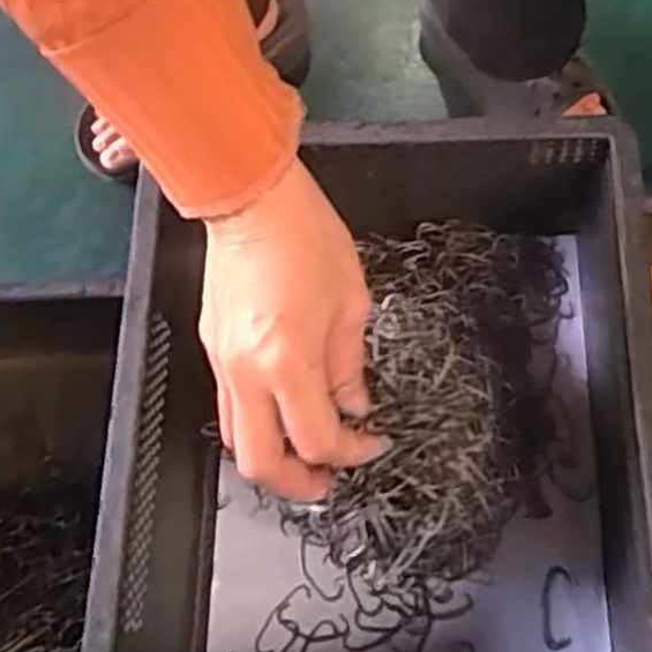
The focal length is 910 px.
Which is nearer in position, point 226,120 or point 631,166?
point 226,120

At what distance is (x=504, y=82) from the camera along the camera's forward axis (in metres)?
0.792

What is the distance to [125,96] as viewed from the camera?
324mm

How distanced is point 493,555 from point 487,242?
17.8 cm

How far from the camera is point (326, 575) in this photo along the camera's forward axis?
509 millimetres

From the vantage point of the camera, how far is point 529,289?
532mm

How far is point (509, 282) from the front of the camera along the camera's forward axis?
53.3 cm

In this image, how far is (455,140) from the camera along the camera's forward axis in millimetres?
449

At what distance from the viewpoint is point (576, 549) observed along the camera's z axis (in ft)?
1.590

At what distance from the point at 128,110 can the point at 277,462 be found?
5.96 inches

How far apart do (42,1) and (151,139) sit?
0.059 meters

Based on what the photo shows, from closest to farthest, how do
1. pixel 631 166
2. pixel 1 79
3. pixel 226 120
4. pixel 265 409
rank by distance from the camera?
pixel 226 120, pixel 265 409, pixel 631 166, pixel 1 79

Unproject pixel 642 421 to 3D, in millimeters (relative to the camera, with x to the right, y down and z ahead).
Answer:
(140, 42, 392)

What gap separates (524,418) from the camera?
514 mm

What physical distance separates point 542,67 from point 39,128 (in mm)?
473

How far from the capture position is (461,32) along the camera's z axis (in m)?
0.763

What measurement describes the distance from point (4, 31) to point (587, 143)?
67.7 cm

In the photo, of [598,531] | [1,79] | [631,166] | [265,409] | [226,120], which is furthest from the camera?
[1,79]

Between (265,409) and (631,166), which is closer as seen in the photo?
(265,409)

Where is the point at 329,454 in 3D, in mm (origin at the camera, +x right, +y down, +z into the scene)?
(3, 51, 373)

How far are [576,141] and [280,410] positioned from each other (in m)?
0.210

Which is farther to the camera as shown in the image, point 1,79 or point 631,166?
point 1,79

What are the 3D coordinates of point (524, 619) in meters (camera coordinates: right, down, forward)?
(0.105, 0.153, 0.481)
